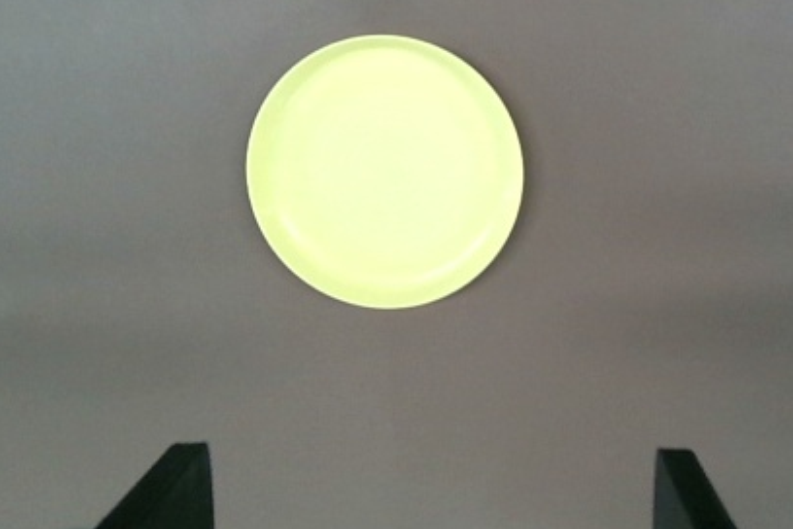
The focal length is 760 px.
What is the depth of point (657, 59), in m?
0.505
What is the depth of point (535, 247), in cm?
53.0
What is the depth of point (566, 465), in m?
0.559
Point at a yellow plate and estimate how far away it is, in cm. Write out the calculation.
Location: (383, 146)
Edge pixels: (247, 171), (521, 171)
Size in pixels = 521 − 247 = 274 px
Physical size ≈ 18.6 cm
Distance from the camera = focal length × physical size / size in pixels = 760 × 18.6 / 274 = 51.6 cm
